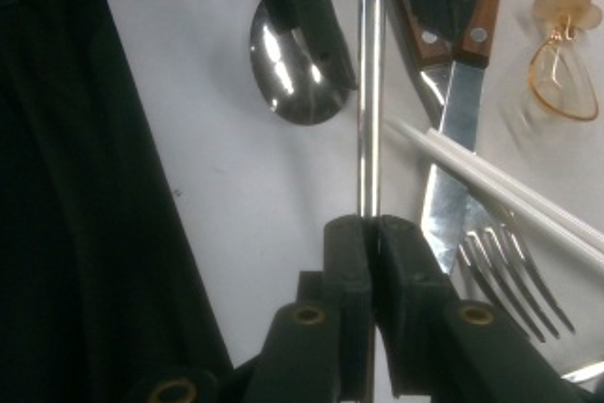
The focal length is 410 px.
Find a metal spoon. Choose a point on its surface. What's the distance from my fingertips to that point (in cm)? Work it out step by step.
Where the fingertips would meet: pixel (364, 244), depth ≈ 11.2 cm
Metal spoon: pixel (303, 98), depth ≈ 15.5 cm
Forward = object depth − fingertip depth = 15.5 − 11.2 = 4.3 cm
Right of the fingertips ≈ -2.0 cm
Down from the fingertips ≈ -5.3 cm
Total distance = √(forward² + right² + down²) = √(4.3² + (-2.0)² + (-5.3)²) = 7.1 cm
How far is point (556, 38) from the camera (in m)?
0.16
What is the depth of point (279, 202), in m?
0.15
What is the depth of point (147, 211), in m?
0.19
